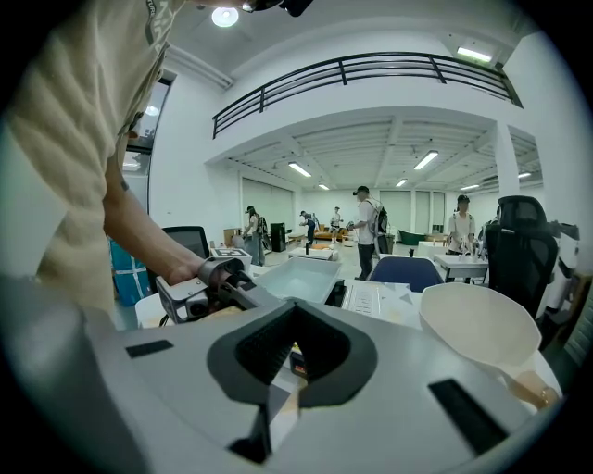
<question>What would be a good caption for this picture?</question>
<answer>People at work in a bright, open workshop, seen from a gripper</answer>
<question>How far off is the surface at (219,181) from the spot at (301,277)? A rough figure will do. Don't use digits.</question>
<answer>Three hundred seventy-two centimetres.</answer>
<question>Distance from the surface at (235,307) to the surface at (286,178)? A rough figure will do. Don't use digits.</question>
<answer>Five hundred sixty-four centimetres.</answer>
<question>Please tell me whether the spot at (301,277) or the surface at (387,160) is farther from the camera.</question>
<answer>The surface at (387,160).</answer>
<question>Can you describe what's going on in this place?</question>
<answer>This is a bright, white-walled indoor space with a high ceiling, where several people are standing and working around tables. Someone in a beige top is close by on the left, reaching toward a device, and part of a grey gripper fills the foreground.</answer>
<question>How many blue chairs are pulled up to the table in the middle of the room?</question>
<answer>Just one.</answer>
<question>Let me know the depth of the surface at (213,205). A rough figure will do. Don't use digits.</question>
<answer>Three hundred ten centimetres.</answer>
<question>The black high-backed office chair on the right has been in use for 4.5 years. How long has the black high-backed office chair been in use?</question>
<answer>It has been in use for 4.5 years.</answer>
